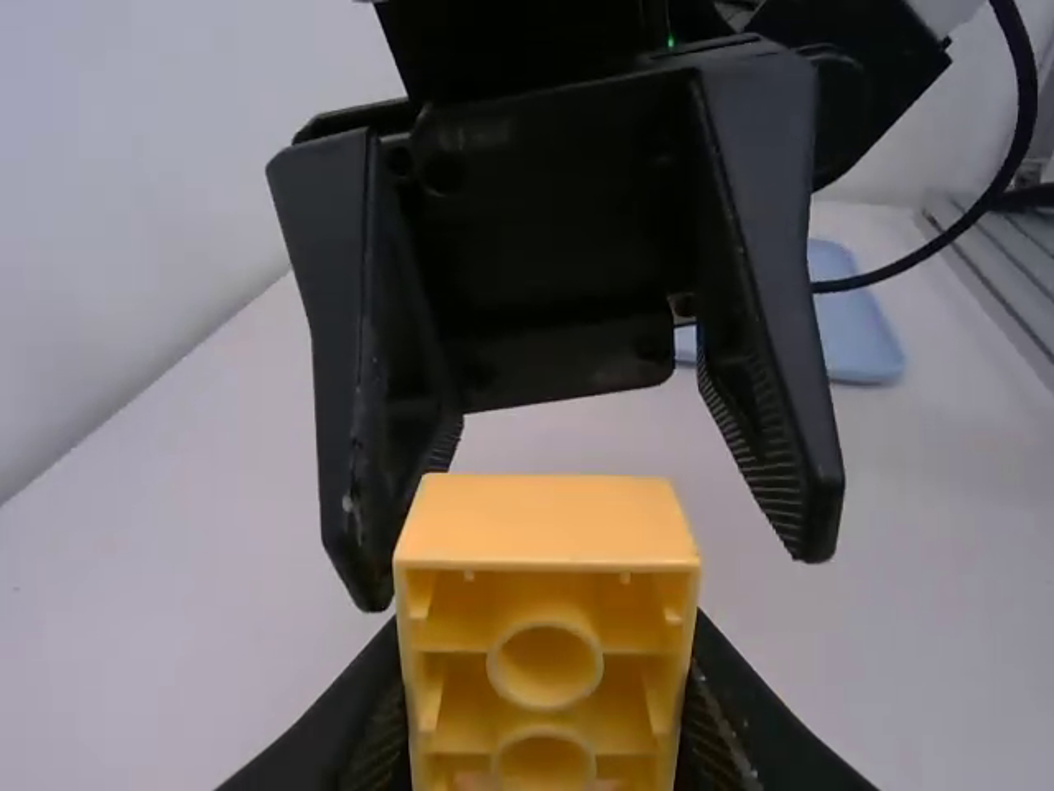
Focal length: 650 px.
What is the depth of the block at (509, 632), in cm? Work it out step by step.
Real size ≈ 3.2 cm
Edges: (397, 632), (692, 632)
Apparent size = 692 − 397 = 295 px
Distance from the camera = focal length × real size / apparent size = 650 × 3.2 / 295 = 7.1 cm
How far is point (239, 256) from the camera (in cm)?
59.7
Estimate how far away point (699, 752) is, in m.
0.068
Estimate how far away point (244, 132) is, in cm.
58.1
